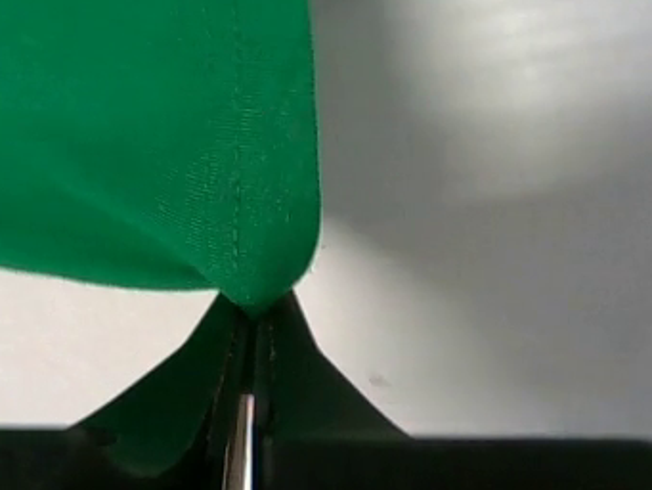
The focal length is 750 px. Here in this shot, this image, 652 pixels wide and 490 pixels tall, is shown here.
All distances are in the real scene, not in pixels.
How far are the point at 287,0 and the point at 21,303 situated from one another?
0.501ft

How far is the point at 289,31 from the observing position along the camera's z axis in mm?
159

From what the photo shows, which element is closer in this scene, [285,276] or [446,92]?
[285,276]

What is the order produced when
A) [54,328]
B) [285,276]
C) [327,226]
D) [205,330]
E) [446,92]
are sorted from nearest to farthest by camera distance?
[205,330], [285,276], [446,92], [327,226], [54,328]

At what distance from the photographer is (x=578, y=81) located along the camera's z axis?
15.2 centimetres

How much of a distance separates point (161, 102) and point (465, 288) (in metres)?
0.09

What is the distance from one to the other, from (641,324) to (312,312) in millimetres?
83

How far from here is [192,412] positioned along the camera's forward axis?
0.08 meters

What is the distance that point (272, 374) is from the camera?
0.10 meters

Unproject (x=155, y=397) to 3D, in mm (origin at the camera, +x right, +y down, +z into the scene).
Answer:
(-20, 18, 87)

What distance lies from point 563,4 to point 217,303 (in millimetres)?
87

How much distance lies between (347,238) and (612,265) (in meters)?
0.06

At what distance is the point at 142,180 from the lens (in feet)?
0.67

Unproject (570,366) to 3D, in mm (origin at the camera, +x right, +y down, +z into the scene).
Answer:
(60, 30, 188)

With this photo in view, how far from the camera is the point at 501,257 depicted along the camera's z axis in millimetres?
178

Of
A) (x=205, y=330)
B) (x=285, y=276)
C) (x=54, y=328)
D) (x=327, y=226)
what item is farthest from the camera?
(x=54, y=328)

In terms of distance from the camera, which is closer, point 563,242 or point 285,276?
point 285,276

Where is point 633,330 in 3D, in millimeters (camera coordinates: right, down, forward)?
(71, 19, 176)

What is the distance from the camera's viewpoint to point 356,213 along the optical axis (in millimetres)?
186

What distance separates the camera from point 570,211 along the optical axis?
167mm

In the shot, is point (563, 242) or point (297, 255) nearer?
point (297, 255)

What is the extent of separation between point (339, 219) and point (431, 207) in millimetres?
24

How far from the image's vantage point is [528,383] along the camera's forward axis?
19.5cm
